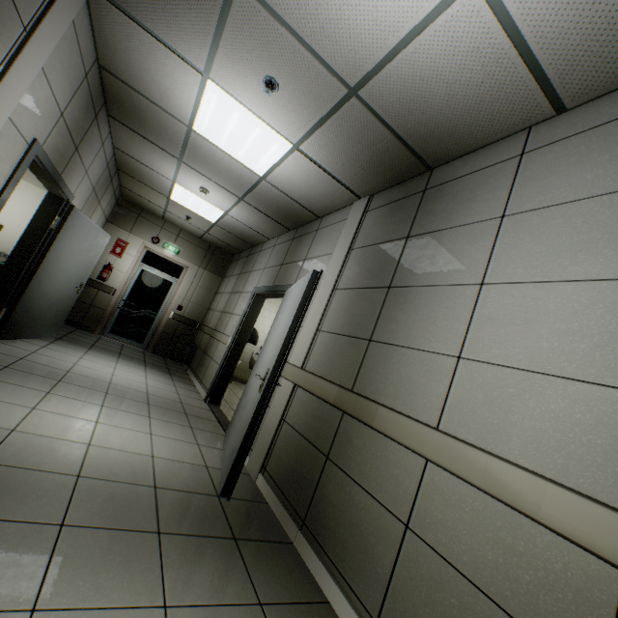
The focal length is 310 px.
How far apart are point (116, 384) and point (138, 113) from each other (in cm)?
354

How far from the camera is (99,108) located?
384 centimetres

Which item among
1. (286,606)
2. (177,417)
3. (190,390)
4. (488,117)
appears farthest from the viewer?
(190,390)

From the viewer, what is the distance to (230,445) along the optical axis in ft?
9.95

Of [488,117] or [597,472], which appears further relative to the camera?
[488,117]

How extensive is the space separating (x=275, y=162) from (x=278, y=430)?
301 cm

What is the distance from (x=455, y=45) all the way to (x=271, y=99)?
5.11 ft

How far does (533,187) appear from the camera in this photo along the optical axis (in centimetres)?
191

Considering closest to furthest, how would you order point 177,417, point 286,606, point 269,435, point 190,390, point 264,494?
point 286,606 < point 264,494 < point 269,435 < point 177,417 < point 190,390

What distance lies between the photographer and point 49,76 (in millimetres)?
2578

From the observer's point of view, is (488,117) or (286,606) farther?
(488,117)

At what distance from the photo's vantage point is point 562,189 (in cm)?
176

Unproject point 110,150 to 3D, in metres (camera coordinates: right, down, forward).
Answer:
(-3.22, -2.58, 5.02)

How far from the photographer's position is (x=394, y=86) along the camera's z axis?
2209mm

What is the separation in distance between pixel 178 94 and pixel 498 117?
9.83ft

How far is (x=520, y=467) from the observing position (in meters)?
1.34

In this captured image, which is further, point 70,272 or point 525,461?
point 70,272

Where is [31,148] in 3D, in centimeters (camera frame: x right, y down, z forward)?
(-250, -145, 278)

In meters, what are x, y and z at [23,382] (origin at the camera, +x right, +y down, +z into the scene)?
(-2.89, 0.75, 3.13)

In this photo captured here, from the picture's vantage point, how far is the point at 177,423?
148 inches

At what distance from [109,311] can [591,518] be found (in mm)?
8771

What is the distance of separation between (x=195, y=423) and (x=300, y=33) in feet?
13.5

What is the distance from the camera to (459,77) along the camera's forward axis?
1.99 metres
